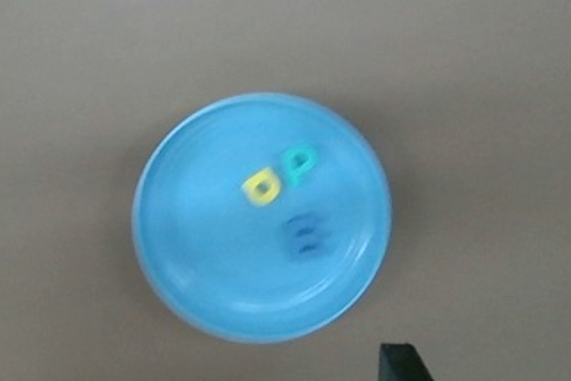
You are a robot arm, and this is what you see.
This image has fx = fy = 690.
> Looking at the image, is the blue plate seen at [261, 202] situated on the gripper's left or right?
right
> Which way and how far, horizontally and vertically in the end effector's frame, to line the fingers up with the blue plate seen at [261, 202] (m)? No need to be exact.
0.04 metres to the right, then 0.05 metres down
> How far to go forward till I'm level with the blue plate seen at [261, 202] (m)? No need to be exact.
about 0.38 metres
